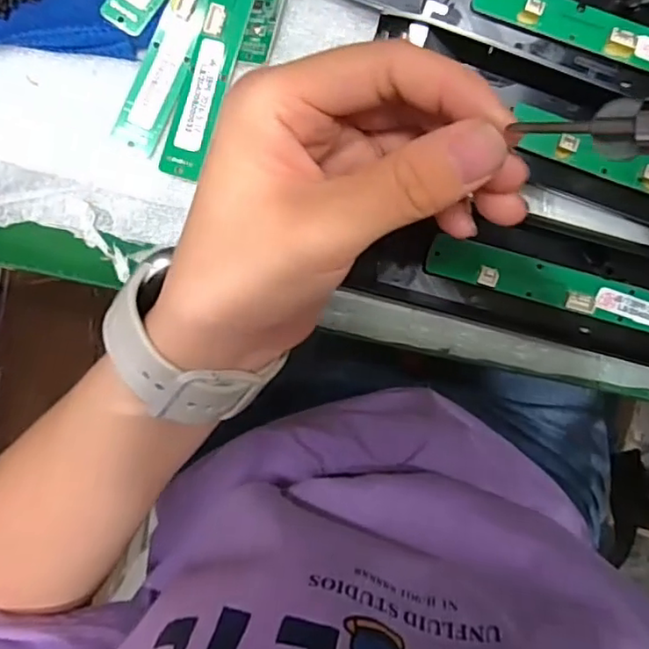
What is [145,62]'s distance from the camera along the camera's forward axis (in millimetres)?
256

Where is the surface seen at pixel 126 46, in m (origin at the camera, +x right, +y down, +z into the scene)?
(-0.085, -0.124, 0.256)

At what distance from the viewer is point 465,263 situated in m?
0.256

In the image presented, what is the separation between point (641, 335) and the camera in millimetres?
262

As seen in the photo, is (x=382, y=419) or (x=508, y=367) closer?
(x=508, y=367)

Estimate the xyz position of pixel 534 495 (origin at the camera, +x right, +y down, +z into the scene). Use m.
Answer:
(0.146, 0.112, 0.411)

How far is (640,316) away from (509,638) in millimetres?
141

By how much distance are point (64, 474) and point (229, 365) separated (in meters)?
0.106

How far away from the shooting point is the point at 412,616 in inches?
9.81

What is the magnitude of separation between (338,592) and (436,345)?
106 mm

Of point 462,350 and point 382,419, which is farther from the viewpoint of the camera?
point 382,419

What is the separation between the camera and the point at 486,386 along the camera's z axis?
0.507 m

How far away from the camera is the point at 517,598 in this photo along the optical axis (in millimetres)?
261

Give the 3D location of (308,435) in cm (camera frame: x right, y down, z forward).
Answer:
(-0.6, 6.6, 39.6)

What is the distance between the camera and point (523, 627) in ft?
0.806

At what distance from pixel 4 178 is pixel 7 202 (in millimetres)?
11

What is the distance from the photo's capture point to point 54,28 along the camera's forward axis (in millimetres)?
256

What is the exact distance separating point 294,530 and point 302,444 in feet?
0.378

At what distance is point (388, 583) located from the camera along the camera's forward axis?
0.260m

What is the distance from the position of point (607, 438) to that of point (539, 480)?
0.131 m
